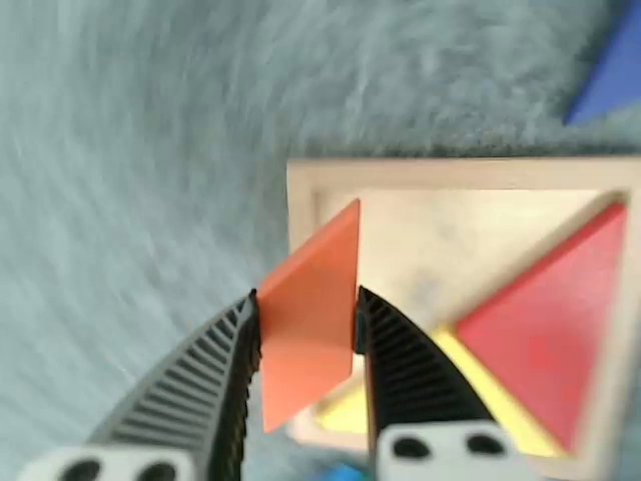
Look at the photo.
The picture puts pixel x=446, y=79 at a depth of 6 inches.
The nearer to the camera, of pixel x=207, y=419 and pixel x=75, y=129, is pixel x=207, y=419.
Measured in 3D, the distance from pixel x=563, y=237 to pixel x=596, y=444 is 3 inches.
